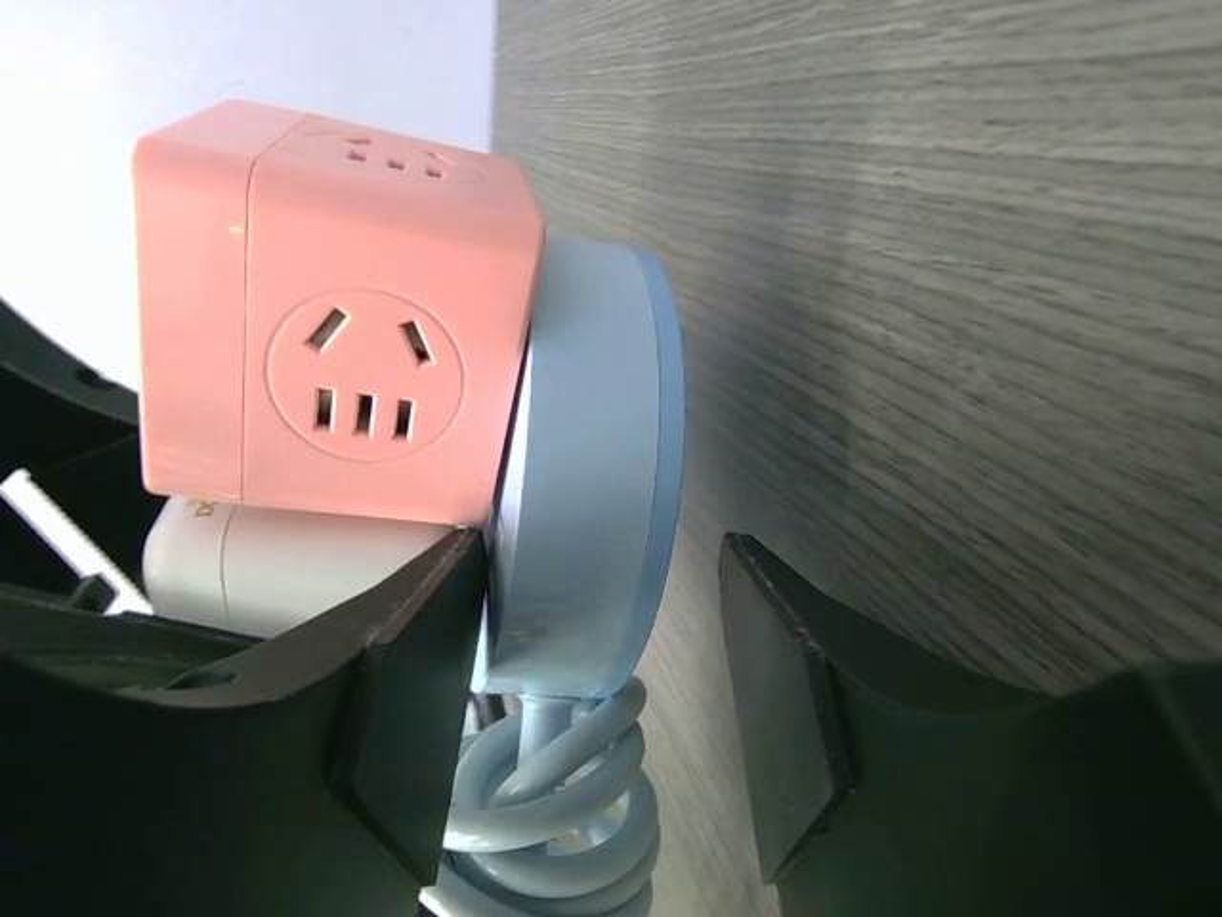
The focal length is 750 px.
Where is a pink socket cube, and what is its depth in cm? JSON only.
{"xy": [337, 272], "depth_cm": 10.6}
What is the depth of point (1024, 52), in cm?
9.9
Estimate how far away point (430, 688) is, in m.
0.099
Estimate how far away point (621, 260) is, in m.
0.133
